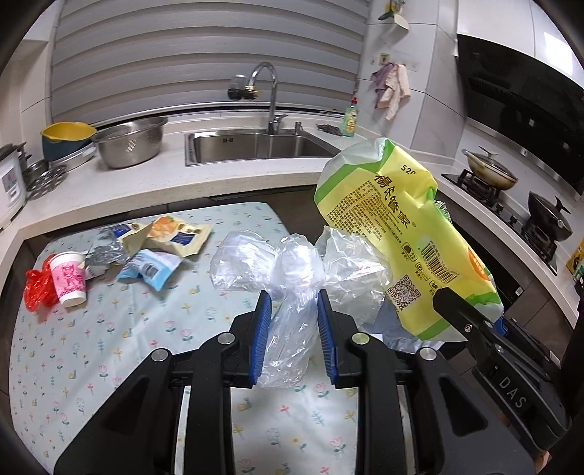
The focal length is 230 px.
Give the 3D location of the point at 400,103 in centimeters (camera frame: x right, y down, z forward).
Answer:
(53.3, -66.6, 88.4)

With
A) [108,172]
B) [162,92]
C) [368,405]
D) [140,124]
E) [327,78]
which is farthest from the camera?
[327,78]

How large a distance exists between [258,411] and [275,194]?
517mm

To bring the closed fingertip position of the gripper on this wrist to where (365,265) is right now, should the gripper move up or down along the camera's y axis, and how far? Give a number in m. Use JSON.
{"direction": "up", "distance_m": 0.019}

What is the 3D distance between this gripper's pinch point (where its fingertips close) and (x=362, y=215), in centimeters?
7.5

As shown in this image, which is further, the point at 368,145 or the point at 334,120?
the point at 334,120

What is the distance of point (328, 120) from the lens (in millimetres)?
1143

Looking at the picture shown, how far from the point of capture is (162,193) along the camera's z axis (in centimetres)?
44.9

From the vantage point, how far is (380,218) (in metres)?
0.149

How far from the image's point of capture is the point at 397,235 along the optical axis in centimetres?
14.4

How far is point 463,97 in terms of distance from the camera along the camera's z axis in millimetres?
852

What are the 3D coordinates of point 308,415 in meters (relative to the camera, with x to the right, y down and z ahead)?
(0.019, 0.213, 0.206)

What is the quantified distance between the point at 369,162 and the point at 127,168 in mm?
680

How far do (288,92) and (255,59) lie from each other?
0.257 meters

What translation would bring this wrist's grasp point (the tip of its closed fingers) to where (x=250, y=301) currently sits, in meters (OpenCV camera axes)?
(-0.066, 0.064, 0.202)

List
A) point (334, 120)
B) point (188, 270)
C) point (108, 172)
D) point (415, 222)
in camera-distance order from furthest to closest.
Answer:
point (334, 120)
point (108, 172)
point (188, 270)
point (415, 222)

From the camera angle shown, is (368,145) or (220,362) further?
(368,145)

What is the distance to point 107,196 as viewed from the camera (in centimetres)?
39.6

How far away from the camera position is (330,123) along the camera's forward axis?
1.147 metres

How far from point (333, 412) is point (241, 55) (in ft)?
3.998

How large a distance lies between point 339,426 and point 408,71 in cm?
128.5

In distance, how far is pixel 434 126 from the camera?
0.903 m

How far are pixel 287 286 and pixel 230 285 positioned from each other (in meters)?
0.036

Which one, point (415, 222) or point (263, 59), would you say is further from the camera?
point (263, 59)

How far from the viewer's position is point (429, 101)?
2.568ft

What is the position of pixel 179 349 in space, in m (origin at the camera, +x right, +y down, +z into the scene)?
(-0.155, 0.152, 0.249)

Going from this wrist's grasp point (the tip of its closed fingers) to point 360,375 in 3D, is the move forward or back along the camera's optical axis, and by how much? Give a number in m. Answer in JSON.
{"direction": "back", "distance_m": 0.069}
